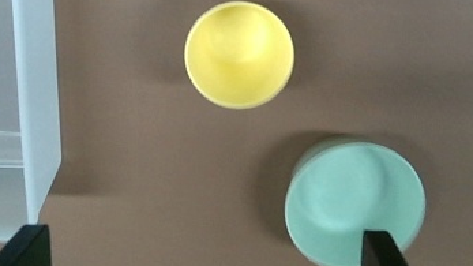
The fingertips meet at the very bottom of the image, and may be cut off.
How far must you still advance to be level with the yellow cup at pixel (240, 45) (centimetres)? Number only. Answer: 29.0
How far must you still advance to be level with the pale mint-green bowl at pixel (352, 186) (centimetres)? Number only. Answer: 31.7
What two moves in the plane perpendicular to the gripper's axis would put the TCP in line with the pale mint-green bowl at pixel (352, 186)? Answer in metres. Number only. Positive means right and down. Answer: (0.113, 0.083)
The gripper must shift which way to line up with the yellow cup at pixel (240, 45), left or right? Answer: right
